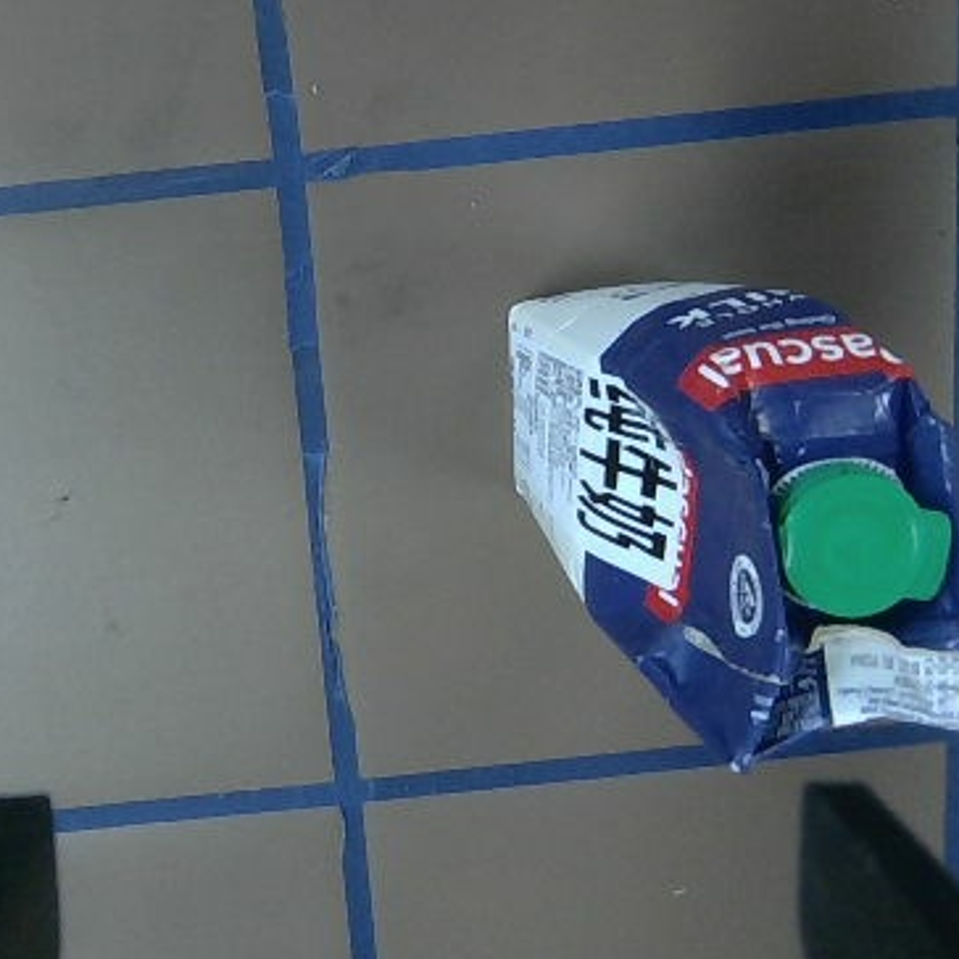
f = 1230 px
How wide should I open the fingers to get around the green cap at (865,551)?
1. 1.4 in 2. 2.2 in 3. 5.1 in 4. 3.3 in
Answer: 1.
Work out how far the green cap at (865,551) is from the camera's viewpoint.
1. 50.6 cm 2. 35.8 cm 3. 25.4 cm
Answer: 3.
